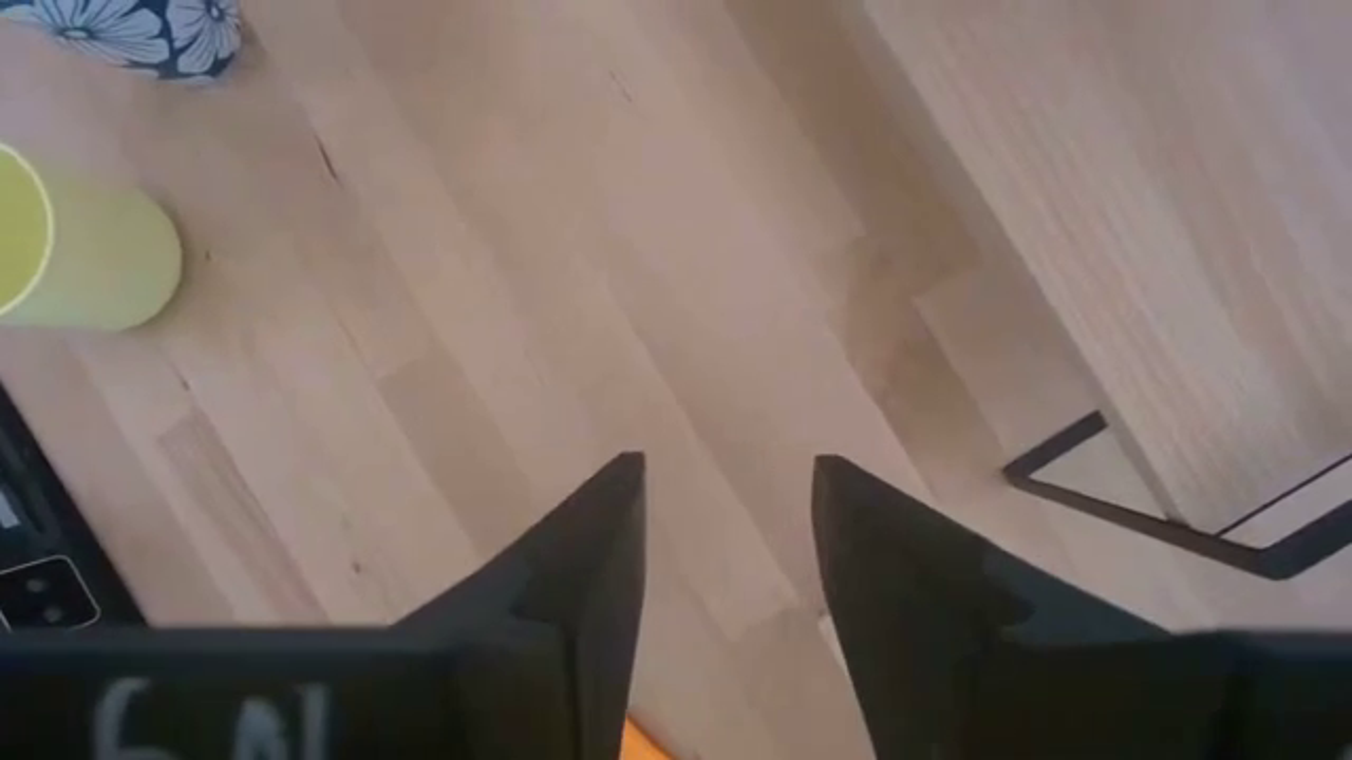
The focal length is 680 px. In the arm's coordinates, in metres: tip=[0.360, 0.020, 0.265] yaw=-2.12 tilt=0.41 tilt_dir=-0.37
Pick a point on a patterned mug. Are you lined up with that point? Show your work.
Patterned mug: at (165, 39)
Where the gripper would land: (733, 432)
Error right in the image: about -0.286 m
Error up in the image: about 0.200 m
Image right, in the arm's axes = (cos(yaw), sin(yaw)) = (cos(-2.12), sin(-2.12)) = (-0.522, -0.853)
Image up, in the arm's axes = (-sin(yaw), cos(yaw)) = (0.853, -0.522)
Move = error right * image right + error up * image up = -0.286 * (-0.522, -0.853) + 0.200 * (0.853, -0.522) = (0.320, 0.140) m
New position = tip + move = (0.360, 0.020) + (0.320, 0.140) = (0.680, 0.160) m
Length of the move = sqrt(0.320^2 + 0.140^2) = 0.349 m
Lined up (within 0.02 m)? 0.349 >= 0.02, so no
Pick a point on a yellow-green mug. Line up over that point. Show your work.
Yellow-green mug: at (91, 254)
Where the gripper would land: (733, 432)
Error right in the image: about -0.306 m
Error up in the image: about 0.086 m
Image right, in the arm's axes = (cos(yaw), sin(yaw)) = (cos(-2.12), sin(-2.12)) = (-0.522, -0.853)
Image up, in the arm's axes = (-sin(yaw), cos(yaw)) = (0.853, -0.522)
Move = error right * image right + error up * image up = -0.306 * (-0.522, -0.853) + 0.086 * (0.853, -0.522) = (0.233, 0.216) m
New position = tip + move = (0.360, 0.020) + (0.233, 0.216) = (0.593, 0.236) m
Length of the move = sqrt(0.233^2 + 0.216^2) = 0.318 m
Already lined up (within 0.02 m)? 0.318 >= 0.02, so no
